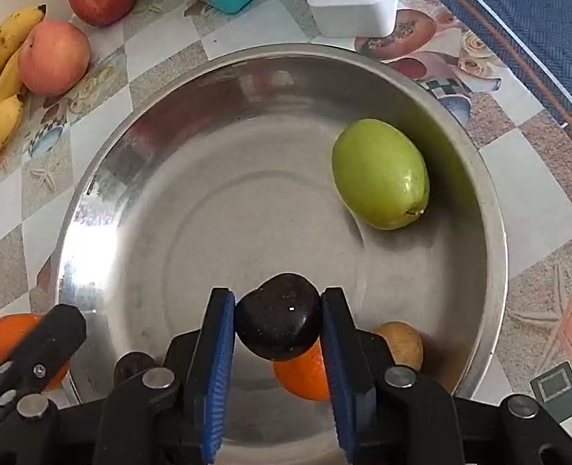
Question: Guess how far pixel (363, 112) is from the lens.
[A] 0.197 metres [B] 0.342 metres
Answer: [A] 0.197 metres

Question: For pixel (139, 213) and pixel (448, 184), how much farther from the camera is the first?
[A] 0.042 metres [B] 0.148 metres [C] 0.079 metres
Answer: [C] 0.079 metres

Question: How far off is pixel (152, 74) from whoever took this picture?
[A] 0.144 metres [B] 0.287 metres [C] 0.072 metres
Answer: [B] 0.287 metres

Question: which one is more distant pixel (499, 423) or pixel (171, 212)
[A] pixel (499, 423) [B] pixel (171, 212)
Answer: [B] pixel (171, 212)

Question: How far is pixel (408, 217) from me, looking through this camera?
[A] 0.083 metres [B] 0.166 metres
Answer: [B] 0.166 metres

Question: How far is pixel (139, 213) to pixel (171, 212)?
[A] 0.023 metres [B] 0.012 metres
Answer: [A] 0.023 metres

Question: Taking depth into account, what's the distance between pixel (363, 112) and pixel (499, 423)?
[A] 0.064 metres [B] 0.163 metres [C] 0.260 metres [D] 0.102 metres
Answer: [B] 0.163 metres

